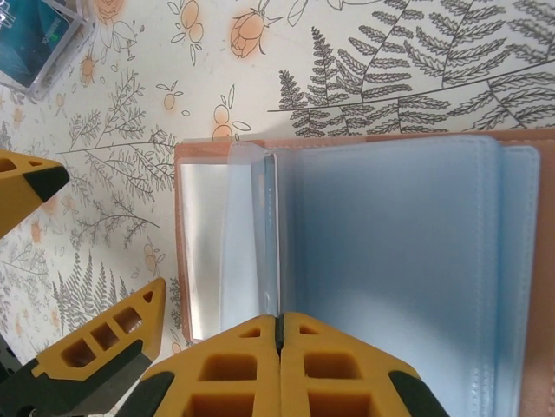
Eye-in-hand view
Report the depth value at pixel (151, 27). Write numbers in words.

Eighteen centimetres.

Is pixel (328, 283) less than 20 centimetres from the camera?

Yes.

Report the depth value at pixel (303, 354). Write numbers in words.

Seven centimetres.

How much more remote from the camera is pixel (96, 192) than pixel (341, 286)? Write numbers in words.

Twelve centimetres.

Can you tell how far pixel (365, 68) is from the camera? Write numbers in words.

Eleven centimetres.

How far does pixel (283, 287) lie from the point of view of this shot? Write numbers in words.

Thirteen centimetres.

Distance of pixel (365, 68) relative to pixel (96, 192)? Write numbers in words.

Twenty centimetres.

